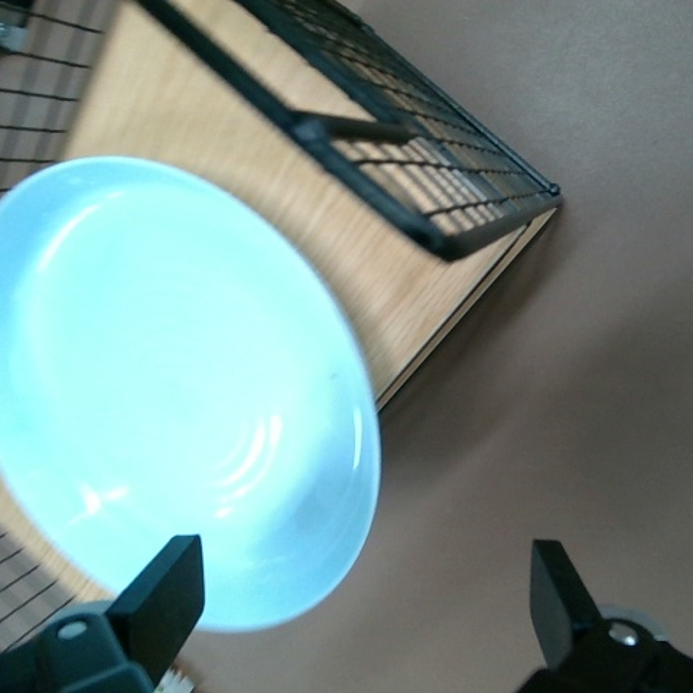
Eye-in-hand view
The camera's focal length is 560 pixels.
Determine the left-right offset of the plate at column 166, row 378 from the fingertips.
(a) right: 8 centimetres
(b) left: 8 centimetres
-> b
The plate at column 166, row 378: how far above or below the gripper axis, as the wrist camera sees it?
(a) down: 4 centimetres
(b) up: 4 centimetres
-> b
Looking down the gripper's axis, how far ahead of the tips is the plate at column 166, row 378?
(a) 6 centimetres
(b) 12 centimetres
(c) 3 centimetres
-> a
